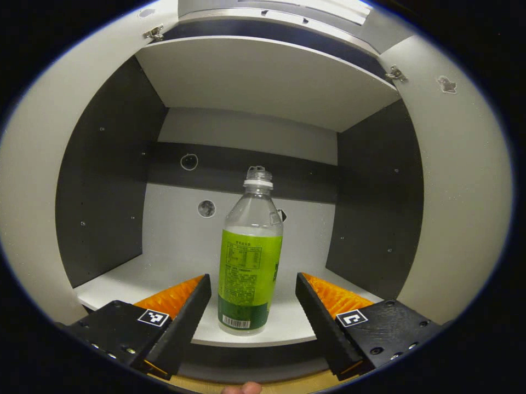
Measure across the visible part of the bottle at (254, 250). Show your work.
Real span ~ 5.0 cm
Endpoints: (221, 247), (279, 253)
Span in pixels = sqrt((279 - 221)**2 + (253 - 247)**2) = 58 px
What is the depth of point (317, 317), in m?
0.086
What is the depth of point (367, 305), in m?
0.071
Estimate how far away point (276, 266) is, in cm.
14.8
